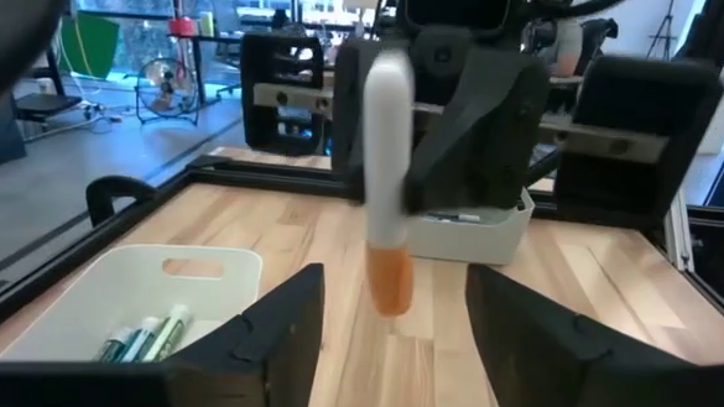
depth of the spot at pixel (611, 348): 0.06 m.
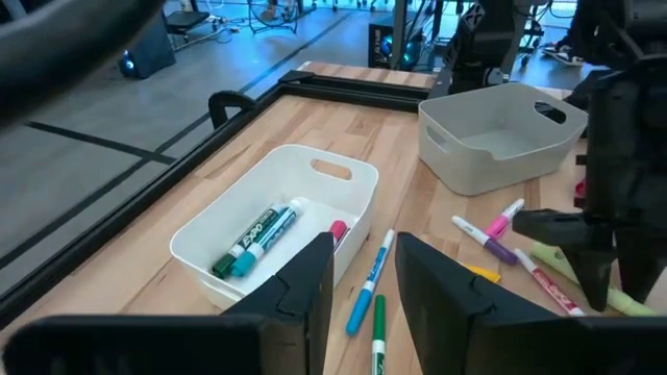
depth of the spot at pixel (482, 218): 0.42 m.
